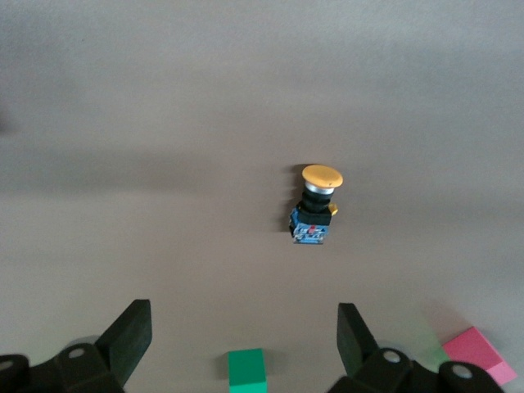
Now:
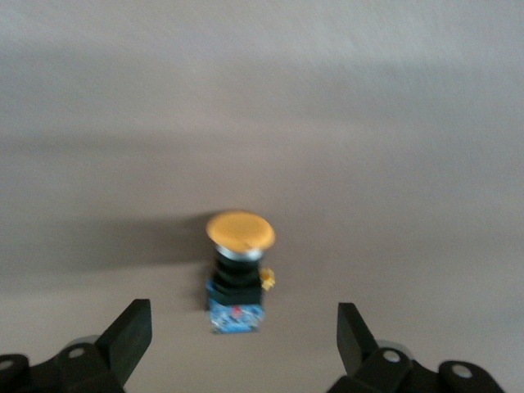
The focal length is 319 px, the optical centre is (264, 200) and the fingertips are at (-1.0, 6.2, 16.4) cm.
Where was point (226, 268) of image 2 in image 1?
[309, 198]
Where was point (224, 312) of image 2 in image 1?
[304, 228]
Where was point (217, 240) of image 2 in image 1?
[307, 179]
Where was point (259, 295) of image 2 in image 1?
[329, 219]
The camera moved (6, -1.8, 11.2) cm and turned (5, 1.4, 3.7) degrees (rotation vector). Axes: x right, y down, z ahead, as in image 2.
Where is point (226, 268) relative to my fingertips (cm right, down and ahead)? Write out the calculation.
Match in image 1: (309, 198)
Lens distortion: small
Corrected for the turn = (309, 198) rotated by (-5, -1.4, -3.7) degrees = (302, 223)
Shift in x = 302 - 226 = 76 px
Pixels from centre = 302 - 264 = 38 px
Depth = (focal length * move right - pixels from centre * move ahead) / shift = (319 * 6 - 38 * 11.2) / 76 = (1914 - 425.6) / 76 = 1488.4 / 76 = 19.6 cm
Right of the camera = (x - centre x) * depth / focal length = (226 - 264) * 19.6 / 319 = -2.3 cm
Down from the camera = (y - centre y) * depth / focal length = (268 - 200) * 19.6 / 319 = 4.2 cm
Offset = (right, down, depth) - fingertips = (-2.3, 4.2, 19.6) - (-1.0, 6.2, 16.4) = (-1.3, -2.0, 3.2) cm
If I closed now, would that point be between the fingertips? no
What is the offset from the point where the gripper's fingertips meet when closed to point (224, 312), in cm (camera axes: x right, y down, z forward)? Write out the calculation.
Match in image 1: (304, 228)
Lens distortion: small
Corrected for the turn = (304, 228) rotated by (-5, -1.4, -3.7) degrees = (299, 254)
Shift in x = 299 - 224 = 75 px
Pixels from centre = 299 - 264 = 35 px
Depth = (focal length * move right - pixels from centre * move ahead) / shift = (319 * 6 - 35 * 11.2) / 75 = (1914 - 392) / 75 = 1522 / 75 = 20.3 cm
Right of the camera = (x - centre x) * depth / focal length = (224 - 264) * 20.3 / 319 = -2.5 cm
Down from the camera = (y - centre y) * depth / focal length = (312 - 200) * 20.3 / 319 = 7.1 cm
Offset = (right, down, depth) - fingertips = (-2.5, 7.1, 20.3) - (-1.0, 6.2, 16.4) = (-1.5, 0.9, 3.9) cm
If I closed now, would that point be between the fingertips? no
